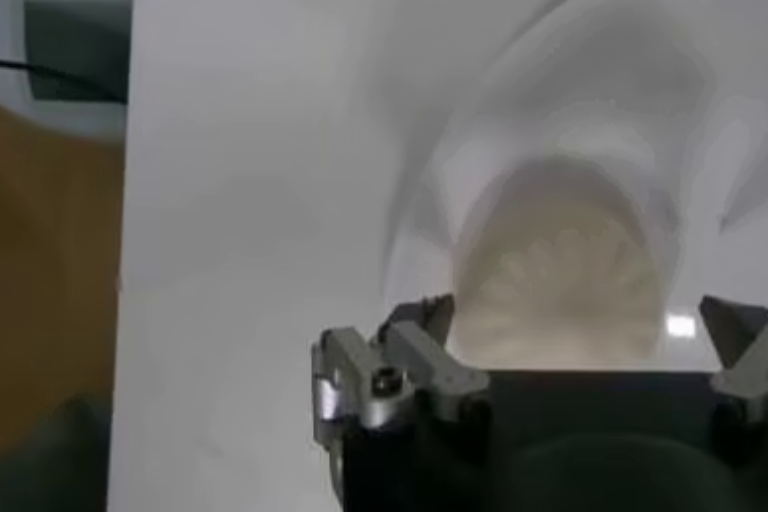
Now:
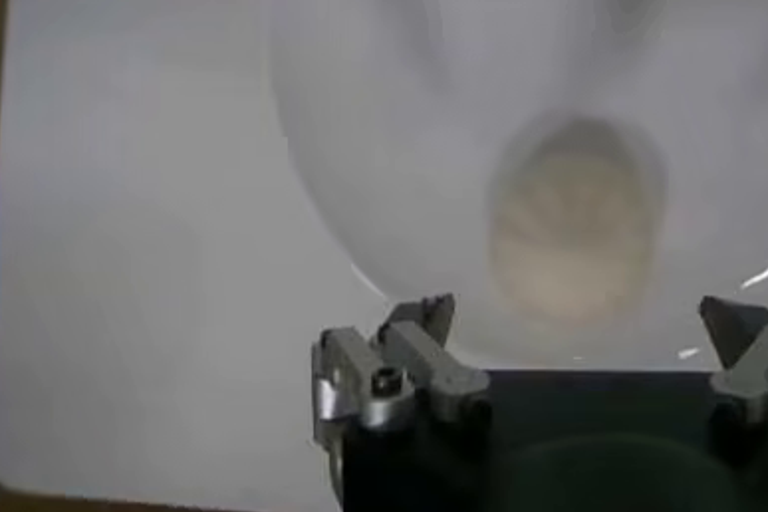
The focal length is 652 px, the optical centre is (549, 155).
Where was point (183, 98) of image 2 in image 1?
[301, 452]
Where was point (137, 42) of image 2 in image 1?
[248, 395]
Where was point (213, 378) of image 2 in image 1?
out of view
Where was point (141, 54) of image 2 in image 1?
[253, 408]
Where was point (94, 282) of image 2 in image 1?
out of view
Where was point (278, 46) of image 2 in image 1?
hidden
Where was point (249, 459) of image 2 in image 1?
out of view
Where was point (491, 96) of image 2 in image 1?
hidden
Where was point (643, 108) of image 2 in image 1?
out of view
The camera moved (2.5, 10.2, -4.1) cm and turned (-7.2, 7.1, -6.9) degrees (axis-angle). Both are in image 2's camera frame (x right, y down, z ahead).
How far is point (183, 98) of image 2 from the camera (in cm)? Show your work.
Same point in image 1: (301, 452)
Lens distortion: small
Corrected for the turn = (301, 452) rotated by (7.2, -7.1, 6.9) degrees = (187, 336)
Parallax in y = 336 − 98 = 238 px
Pixels from centre = 336 − 155 = 181 px
Depth = (focal length × move down − pixels from centre × move ahead) ÷ parallax = (652 × 10.2 − 181 × (-4.1)) ÷ 238 = (6650.4 − (-742.1)) ÷ 238 = 7392.5 ÷ 238 = 31.1 cm
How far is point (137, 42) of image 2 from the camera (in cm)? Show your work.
Same point in image 1: (248, 395)
Lens distortion: small
Corrected for the turn = (248, 395) rotated by (7.2, -7.1, 6.9) degrees = (133, 276)
Parallax in y = 276 − 42 = 234 px
Pixels from centre = 276 − 155 = 121 px
Depth = (focal length × move down − pixels from centre × move ahead) ÷ parallax = (652 × 10.2 − 121 × (-4.1)) ÷ 234 = (6650.4 − (-496.1)) ÷ 234 = 7146.5 ÷ 234 = 30.5 cm
